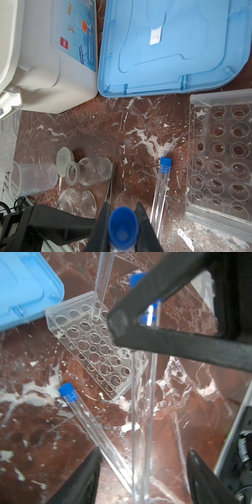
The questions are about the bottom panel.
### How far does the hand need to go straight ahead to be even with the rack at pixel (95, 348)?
15.0 cm forward.

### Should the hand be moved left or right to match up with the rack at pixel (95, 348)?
Left!

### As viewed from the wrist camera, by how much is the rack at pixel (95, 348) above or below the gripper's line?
Approximately 2.8 cm up.

